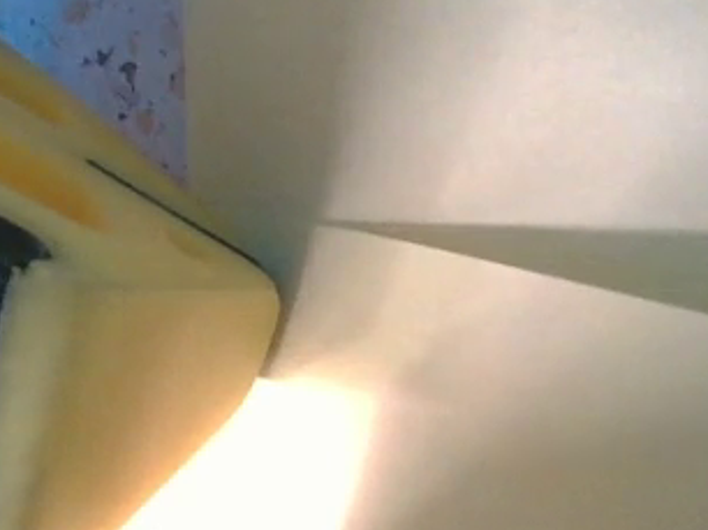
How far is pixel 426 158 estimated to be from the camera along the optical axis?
0.254 feet

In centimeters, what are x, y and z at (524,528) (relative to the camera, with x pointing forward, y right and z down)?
(7.8, 1.5, 2.3)

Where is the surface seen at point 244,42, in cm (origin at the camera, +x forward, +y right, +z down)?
(8.6, -1.0, -2.1)

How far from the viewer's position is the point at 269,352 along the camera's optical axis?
0.09m

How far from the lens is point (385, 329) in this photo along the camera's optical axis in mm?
82

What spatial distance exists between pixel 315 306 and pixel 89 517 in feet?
0.10

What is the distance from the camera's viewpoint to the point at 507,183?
7.4 cm

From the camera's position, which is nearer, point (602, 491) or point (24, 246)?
point (24, 246)

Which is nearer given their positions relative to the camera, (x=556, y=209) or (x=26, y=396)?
(x=26, y=396)

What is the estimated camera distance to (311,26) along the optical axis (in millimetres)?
81

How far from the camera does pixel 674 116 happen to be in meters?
0.07

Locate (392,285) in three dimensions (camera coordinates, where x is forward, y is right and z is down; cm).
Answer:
(8.1, 0.3, 0.2)

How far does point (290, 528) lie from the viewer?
9.2cm

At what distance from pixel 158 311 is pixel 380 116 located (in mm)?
29

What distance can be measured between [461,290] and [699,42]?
0.03 m

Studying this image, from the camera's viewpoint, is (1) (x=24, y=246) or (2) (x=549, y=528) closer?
(1) (x=24, y=246)

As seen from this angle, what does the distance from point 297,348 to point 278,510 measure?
18mm

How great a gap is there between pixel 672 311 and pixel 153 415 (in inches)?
1.58

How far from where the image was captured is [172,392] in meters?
0.07

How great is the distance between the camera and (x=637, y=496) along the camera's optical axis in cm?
7.2

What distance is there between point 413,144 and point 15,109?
0.03 metres
